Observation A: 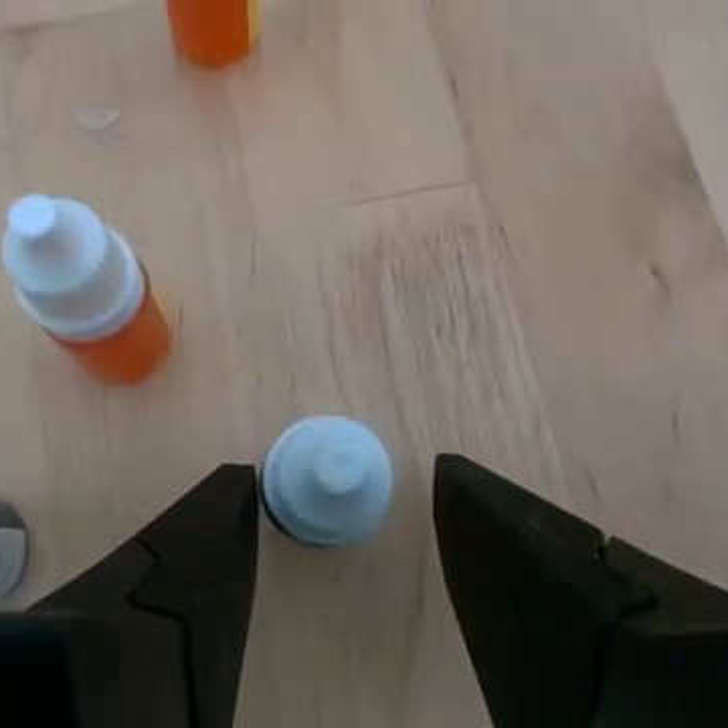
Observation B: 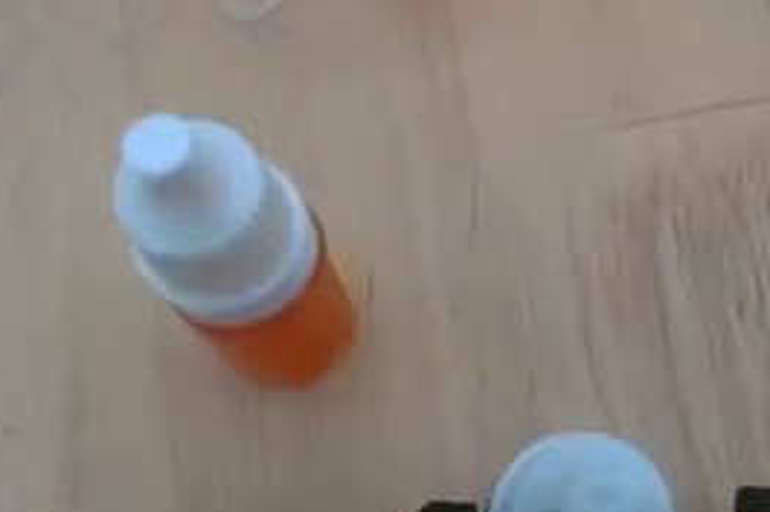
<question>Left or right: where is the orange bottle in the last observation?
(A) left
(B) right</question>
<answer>(A)</answer>
